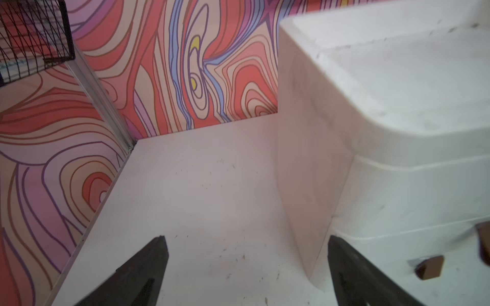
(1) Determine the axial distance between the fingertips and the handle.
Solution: about 6.0 centimetres
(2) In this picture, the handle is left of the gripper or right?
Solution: right
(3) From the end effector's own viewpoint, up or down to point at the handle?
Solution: down
